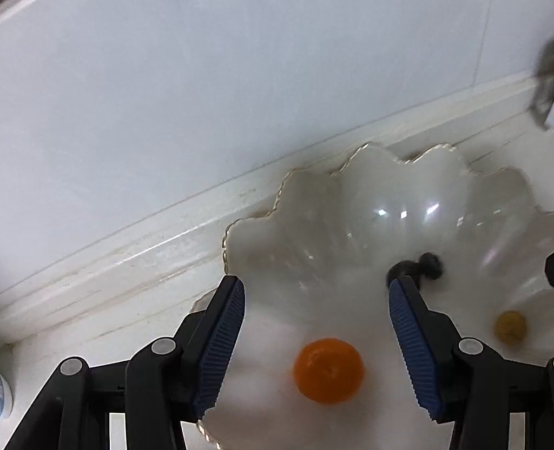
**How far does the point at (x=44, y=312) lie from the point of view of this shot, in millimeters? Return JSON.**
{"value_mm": 254}

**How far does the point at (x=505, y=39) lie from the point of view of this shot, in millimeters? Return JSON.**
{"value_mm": 245}

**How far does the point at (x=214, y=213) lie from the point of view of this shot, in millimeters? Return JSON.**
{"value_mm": 262}

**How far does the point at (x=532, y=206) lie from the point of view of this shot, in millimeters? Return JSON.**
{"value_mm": 196}

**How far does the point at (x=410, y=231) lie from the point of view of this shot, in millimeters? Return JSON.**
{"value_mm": 247}

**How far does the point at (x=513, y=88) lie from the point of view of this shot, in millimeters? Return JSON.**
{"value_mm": 296}

